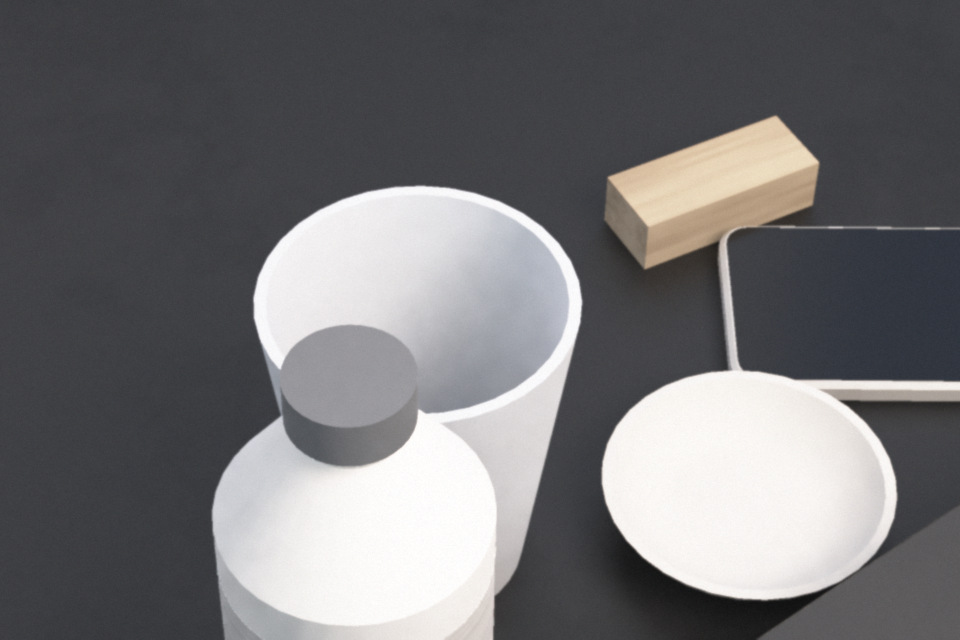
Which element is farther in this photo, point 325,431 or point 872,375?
point 872,375

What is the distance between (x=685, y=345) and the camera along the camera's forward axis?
0.73 m

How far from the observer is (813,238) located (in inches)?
29.46

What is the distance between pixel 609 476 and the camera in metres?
0.67

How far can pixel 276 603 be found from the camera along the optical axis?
1.725ft

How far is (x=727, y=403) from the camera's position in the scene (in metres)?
0.69

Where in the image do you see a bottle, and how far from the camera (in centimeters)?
(355, 507), 51.7 centimeters

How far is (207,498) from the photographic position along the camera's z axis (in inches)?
26.91

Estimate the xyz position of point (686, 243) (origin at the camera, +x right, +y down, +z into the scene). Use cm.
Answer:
(6.6, -2.4, 75.1)

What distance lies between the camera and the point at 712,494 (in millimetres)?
682

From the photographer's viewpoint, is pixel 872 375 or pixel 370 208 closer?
pixel 370 208

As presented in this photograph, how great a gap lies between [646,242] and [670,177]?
0.081ft

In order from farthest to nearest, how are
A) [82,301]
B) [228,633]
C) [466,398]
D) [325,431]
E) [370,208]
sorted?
[82,301] → [466,398] → [370,208] → [228,633] → [325,431]

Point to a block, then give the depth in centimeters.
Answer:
[710, 191], 74.7 centimeters

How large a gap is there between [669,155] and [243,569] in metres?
0.28

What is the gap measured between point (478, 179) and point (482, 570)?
25.9 centimetres

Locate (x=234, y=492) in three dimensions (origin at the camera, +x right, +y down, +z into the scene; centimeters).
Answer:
(-5.6, 3.9, 53.8)

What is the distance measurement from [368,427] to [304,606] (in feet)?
0.16

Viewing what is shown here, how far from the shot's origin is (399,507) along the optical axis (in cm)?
52.0
